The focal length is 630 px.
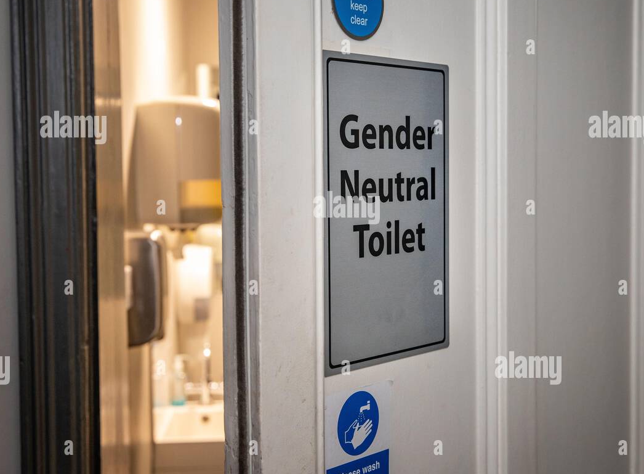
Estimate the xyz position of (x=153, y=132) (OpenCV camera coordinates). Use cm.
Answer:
(-60, -37, 224)

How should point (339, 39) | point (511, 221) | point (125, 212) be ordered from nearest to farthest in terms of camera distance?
point (339, 39)
point (511, 221)
point (125, 212)

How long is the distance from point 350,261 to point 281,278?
14cm

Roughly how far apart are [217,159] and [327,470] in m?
1.51

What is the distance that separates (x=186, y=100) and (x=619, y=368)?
166cm

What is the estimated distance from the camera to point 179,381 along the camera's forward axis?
110 inches

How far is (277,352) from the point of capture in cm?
95

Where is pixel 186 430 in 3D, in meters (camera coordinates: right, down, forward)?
(-0.55, 0.78, 2.55)

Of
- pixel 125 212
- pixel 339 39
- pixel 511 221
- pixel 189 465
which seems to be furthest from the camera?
pixel 189 465

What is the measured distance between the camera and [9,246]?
1.28m

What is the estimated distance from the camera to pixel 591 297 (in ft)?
4.50

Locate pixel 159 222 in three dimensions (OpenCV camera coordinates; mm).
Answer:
(-578, -51, 2257)

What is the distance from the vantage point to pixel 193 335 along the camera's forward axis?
3.01 meters

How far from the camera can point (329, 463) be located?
1014mm

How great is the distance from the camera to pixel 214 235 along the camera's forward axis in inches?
115

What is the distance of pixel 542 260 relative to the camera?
4.21 ft

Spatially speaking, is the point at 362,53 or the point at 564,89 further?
the point at 564,89

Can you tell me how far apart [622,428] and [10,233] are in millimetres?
1400

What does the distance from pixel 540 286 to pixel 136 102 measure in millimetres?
1535

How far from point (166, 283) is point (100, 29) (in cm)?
109

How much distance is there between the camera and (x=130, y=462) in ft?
6.34

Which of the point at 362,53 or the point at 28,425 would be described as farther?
the point at 28,425
